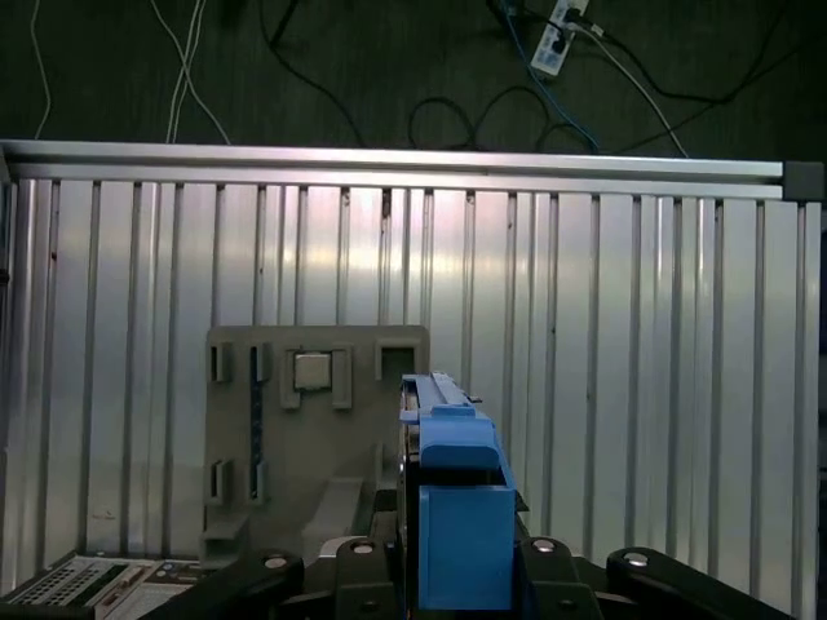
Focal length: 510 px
Question: In comparison with the grey fixture, is the blue carrier positioned left or right in the photo?
Answer: right

Question: which direction does the small square chip need to be dragged to reach the blue carrier, right or left?
Answer: right

Question: From what you can see, is the small square chip too wide to fit between fingers opened to 1 cm? Answer yes or no.
Answer: yes

Question: Hey, can you tell me whether the blue carrier is closer to the camera or farther from it than the grey fixture?
Answer: closer

Question: Depth from the camera, the blue carrier as reference: is the small square chip farther or closer?
Answer: farther

